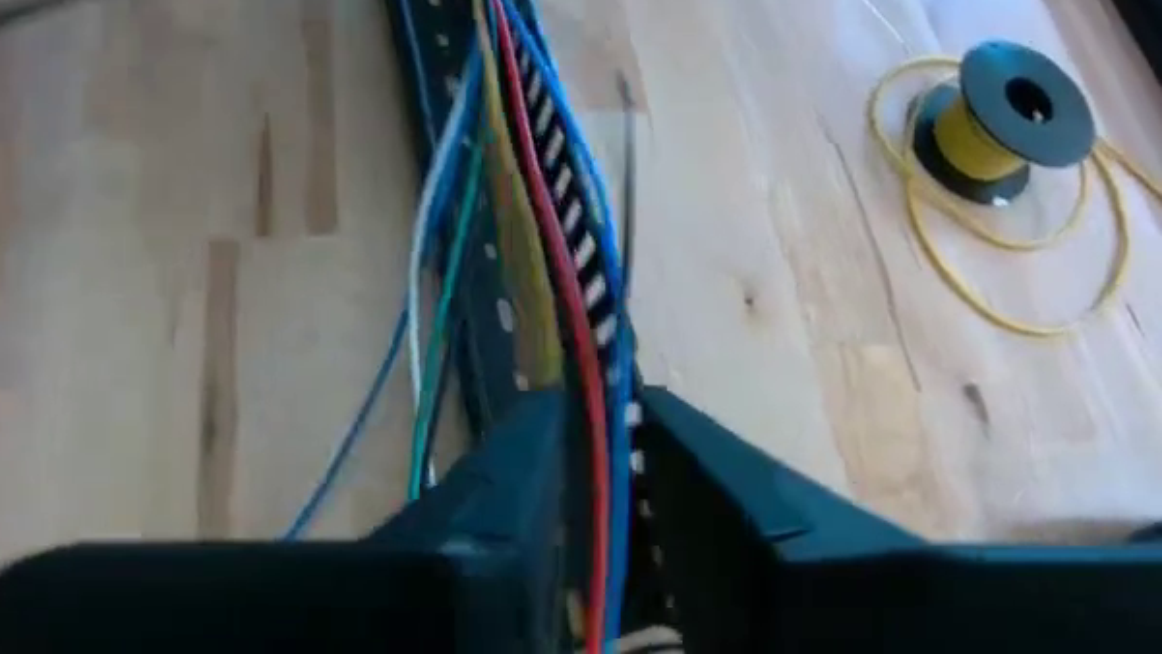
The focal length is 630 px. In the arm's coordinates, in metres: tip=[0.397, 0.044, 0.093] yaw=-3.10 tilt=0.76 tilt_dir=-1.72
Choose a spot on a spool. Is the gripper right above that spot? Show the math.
Spool: at (1010, 122)
Going straight down, the gripper lands at: (518, 483)
Error right in the image ≈ 0.204 m
Error up in the image ≈ 0.149 m
Image right, in the arm's axes = (cos(yaw), sin(yaw)) = (cos(-3.10), sin(-3.10)) = (-0.999, -0.042)
Image up, in the arm's axes = (-sin(yaw), cos(yaw)) = (0.042, -0.999)
Move = error right × image right + error up × image up = 0.204 × (-0.999, -0.042) + 0.149 × (0.042, -0.999) = (-0.198, -0.157) m
Goal = tip + move = (0.397, 0.044) + (-0.198, -0.157) = (0.199, -0.113) m
Distance to move = √((-0.198)² + (-0.157)²) = 0.253 m
Lined up (within 0.02 m)? 0.253 ≥ 0.02, so no
